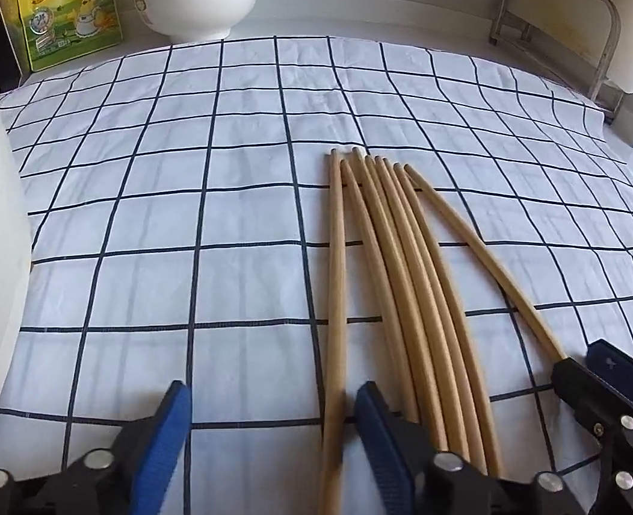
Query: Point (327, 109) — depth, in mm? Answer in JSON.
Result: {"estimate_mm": 246}
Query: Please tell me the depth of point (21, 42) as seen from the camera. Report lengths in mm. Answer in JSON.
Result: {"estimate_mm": 286}
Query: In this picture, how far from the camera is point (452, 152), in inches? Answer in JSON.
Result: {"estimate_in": 9.1}
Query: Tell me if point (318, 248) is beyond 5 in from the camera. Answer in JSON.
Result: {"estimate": true}
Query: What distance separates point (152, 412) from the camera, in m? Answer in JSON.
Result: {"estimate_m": 0.112}
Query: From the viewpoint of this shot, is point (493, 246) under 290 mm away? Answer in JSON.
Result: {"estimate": true}
